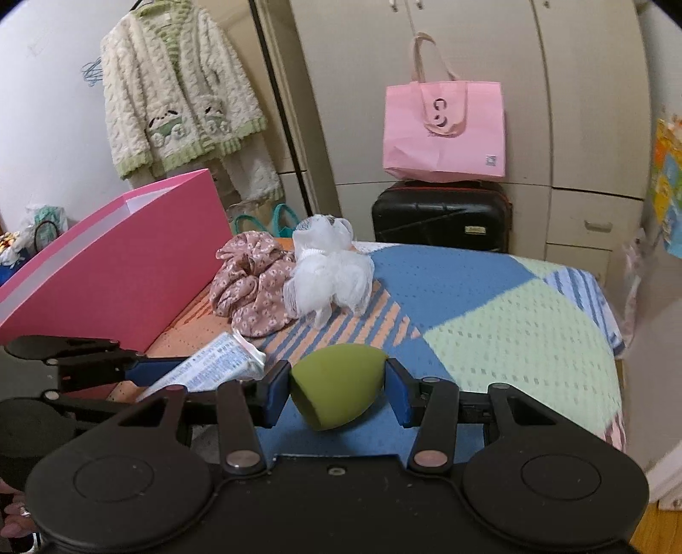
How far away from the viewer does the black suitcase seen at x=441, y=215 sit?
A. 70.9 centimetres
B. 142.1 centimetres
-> A.
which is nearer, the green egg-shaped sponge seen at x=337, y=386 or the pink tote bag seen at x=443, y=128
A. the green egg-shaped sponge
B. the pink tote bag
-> A.
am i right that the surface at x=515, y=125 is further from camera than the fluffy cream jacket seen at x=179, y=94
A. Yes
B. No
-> B.
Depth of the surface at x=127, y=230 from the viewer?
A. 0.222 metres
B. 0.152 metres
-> A.
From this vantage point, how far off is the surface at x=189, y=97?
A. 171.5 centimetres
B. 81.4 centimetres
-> B.
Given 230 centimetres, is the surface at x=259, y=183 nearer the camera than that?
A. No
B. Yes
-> B.
